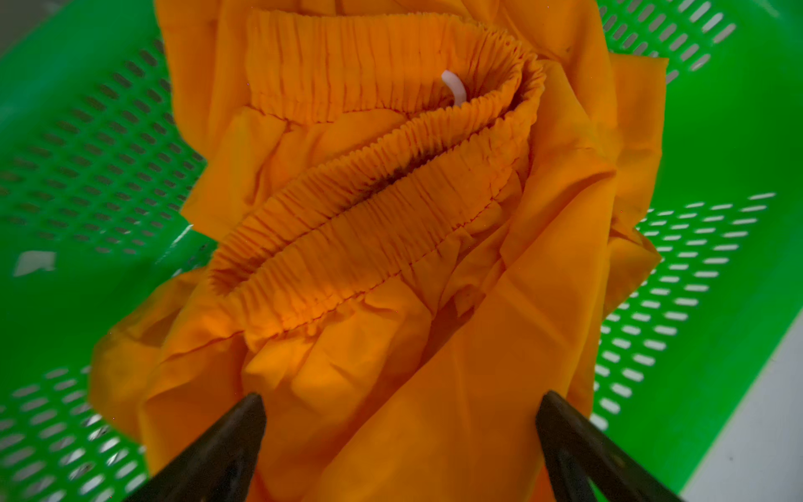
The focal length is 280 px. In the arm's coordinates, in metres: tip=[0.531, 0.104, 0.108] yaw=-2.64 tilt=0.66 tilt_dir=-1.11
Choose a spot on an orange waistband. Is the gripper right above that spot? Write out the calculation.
Orange waistband: at (372, 208)
Spot straight below the gripper: (393, 371)
Error right in the picture: about -0.011 m
Error up in the picture: about 0.076 m
Picture right, in the arm's axes = (cos(yaw), sin(yaw)) = (cos(-2.64), sin(-2.64)) = (-0.877, -0.481)
Picture up, in the arm's axes = (-sin(yaw), cos(yaw)) = (0.481, -0.877)
Move = error right * picture right + error up * picture up = -0.011 * (-0.877, -0.481) + 0.076 * (0.481, -0.877) = (0.046, -0.061) m
Target = tip + move = (0.531, 0.104) + (0.046, -0.061) = (0.577, 0.043) m
Length of the move = sqrt(0.046^2 + (-0.061)^2) = 0.076 m
Lined up (within 0.02 m)? 0.076 >= 0.02, so no
